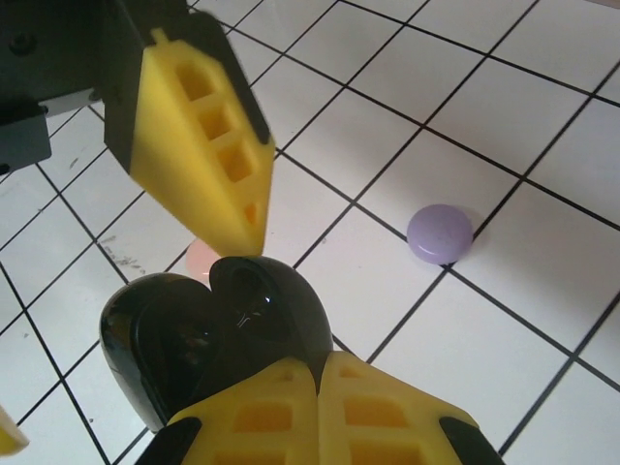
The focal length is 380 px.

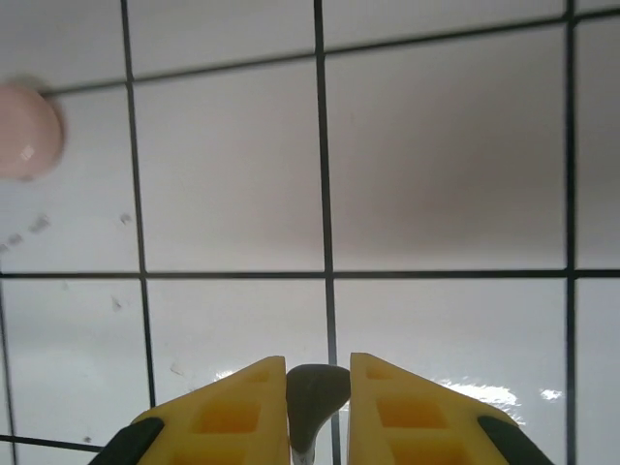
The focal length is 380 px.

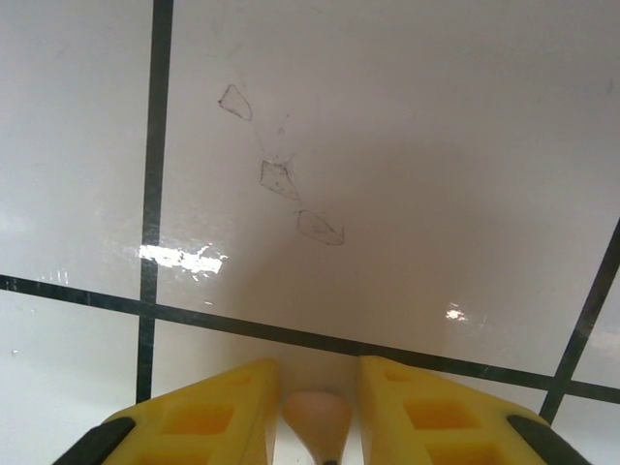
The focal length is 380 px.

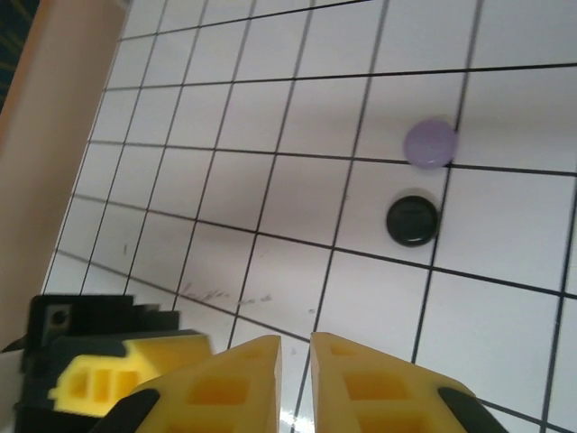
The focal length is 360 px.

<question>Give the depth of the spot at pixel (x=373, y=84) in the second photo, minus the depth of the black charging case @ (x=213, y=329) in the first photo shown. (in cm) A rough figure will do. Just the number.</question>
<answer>8</answer>
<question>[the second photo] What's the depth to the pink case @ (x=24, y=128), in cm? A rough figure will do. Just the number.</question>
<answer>19</answer>
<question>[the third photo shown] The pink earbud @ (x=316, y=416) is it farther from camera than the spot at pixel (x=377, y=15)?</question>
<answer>yes</answer>
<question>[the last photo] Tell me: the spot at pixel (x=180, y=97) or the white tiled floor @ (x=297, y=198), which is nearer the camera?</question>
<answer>white tiled floor @ (x=297, y=198)</answer>
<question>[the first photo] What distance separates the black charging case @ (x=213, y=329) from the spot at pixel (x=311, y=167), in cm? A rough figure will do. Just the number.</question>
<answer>30</answer>
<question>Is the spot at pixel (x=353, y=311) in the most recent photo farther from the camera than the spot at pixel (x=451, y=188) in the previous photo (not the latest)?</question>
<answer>yes</answer>
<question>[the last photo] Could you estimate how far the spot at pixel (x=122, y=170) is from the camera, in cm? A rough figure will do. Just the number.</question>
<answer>58</answer>
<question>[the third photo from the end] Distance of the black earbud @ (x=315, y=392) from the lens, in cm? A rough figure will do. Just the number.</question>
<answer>9</answer>
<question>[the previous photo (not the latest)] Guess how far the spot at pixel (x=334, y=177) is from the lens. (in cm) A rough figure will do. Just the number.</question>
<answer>8</answer>
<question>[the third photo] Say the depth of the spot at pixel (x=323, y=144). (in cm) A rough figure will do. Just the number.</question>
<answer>8</answer>
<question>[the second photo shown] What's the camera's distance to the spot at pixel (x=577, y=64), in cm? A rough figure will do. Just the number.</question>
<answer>15</answer>
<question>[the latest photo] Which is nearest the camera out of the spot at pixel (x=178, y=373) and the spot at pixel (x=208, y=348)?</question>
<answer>spot at pixel (x=178, y=373)</answer>
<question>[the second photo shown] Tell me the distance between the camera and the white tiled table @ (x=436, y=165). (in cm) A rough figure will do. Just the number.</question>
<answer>16</answer>
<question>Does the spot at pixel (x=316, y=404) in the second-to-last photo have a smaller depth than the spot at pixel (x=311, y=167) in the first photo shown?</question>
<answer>yes</answer>
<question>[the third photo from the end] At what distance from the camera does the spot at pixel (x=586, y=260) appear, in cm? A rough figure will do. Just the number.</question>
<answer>15</answer>
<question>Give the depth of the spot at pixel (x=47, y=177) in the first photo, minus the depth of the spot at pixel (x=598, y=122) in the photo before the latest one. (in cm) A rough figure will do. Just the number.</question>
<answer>40</answer>
